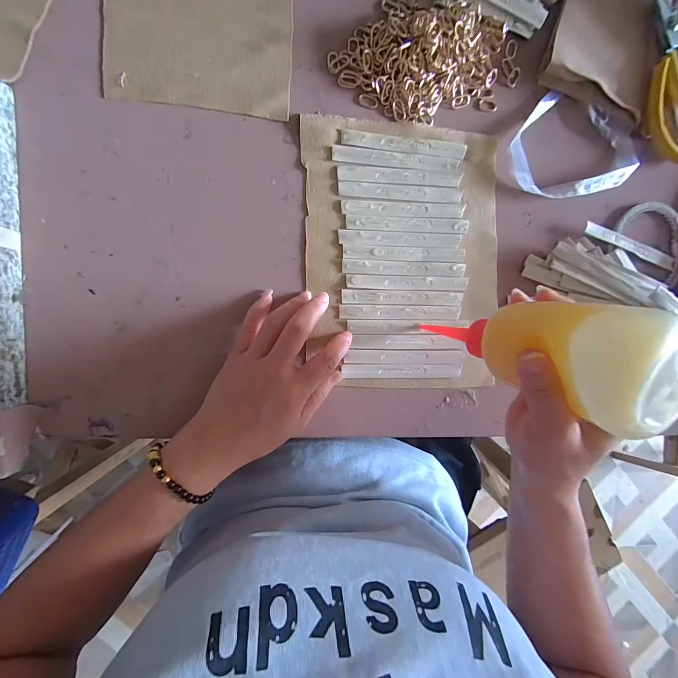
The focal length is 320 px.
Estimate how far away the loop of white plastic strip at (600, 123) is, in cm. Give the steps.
Opposite edges: (509, 161), (640, 161)
Physical size ≈ 12.6 cm
Apparent size = 640 - 509 = 131 px
Distance from the camera = focal length × physical size / apparent size = 320 × 12.6 / 131 = 30.8 cm
